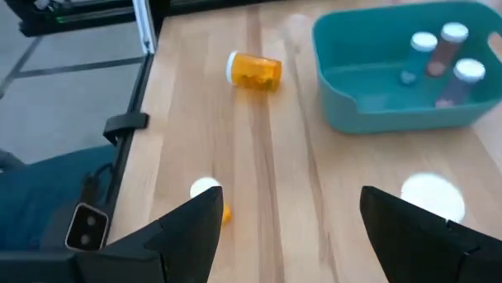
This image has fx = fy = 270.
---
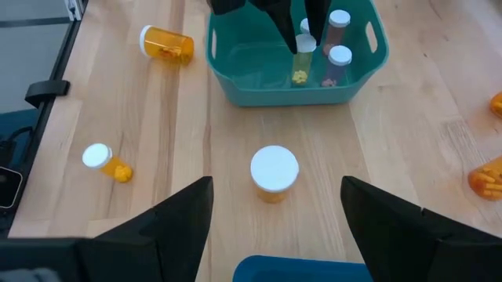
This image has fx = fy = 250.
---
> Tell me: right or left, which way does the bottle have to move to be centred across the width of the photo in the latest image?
right
